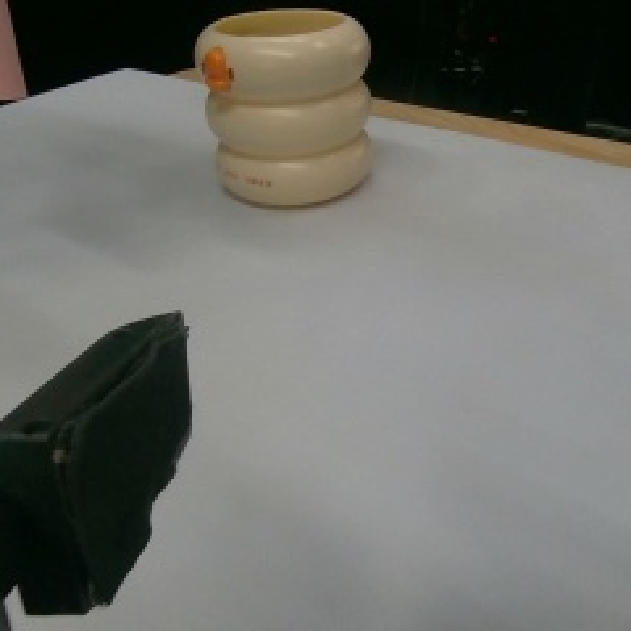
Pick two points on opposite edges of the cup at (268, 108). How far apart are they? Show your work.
Physical size ≈ 9.7 cm
Edge pixels: (207, 110), (370, 106)
Size in the image = √((370 - 207)² + (110 - 106)²) = 163 px
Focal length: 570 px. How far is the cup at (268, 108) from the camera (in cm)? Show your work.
Distance = focal length · physical size / size in the image = 570 · 9.7 / 163 = 33.9 cm
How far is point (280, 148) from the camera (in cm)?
33.0
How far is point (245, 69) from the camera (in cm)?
30.4
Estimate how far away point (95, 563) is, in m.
0.066
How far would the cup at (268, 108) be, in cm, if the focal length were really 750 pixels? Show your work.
Distance = focal length · physical size / size in the image = 750 · 9.7 / 163 = 44.6 cm
